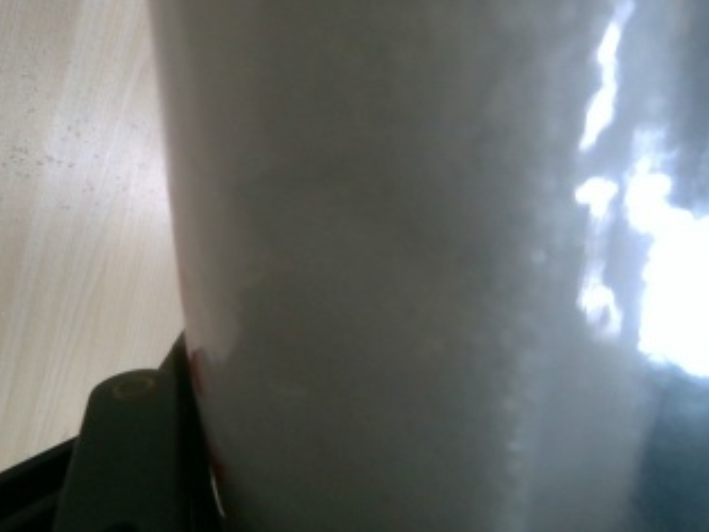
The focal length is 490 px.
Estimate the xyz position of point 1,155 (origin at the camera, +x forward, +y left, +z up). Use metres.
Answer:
(0.177, 0.131, 0.041)

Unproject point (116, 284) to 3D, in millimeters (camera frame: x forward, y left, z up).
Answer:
(289, 142, -11)

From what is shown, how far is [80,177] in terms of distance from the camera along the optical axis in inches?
9.02

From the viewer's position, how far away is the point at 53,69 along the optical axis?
0.635ft

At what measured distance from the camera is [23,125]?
7.25 inches

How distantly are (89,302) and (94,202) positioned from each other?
2.24 inches

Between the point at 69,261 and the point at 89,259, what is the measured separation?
1.8 cm

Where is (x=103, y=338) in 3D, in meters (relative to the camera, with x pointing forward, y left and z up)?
(0.289, 0.150, -0.043)

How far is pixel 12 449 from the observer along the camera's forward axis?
0.227 metres

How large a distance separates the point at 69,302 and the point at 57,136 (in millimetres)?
86

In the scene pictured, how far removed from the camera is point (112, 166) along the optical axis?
0.830ft

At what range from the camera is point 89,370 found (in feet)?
0.923

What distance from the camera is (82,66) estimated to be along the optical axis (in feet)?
0.693

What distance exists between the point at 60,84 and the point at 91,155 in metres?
0.040

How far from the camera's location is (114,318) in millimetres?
297

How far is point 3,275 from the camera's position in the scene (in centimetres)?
19.3

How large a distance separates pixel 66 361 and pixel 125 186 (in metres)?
0.100
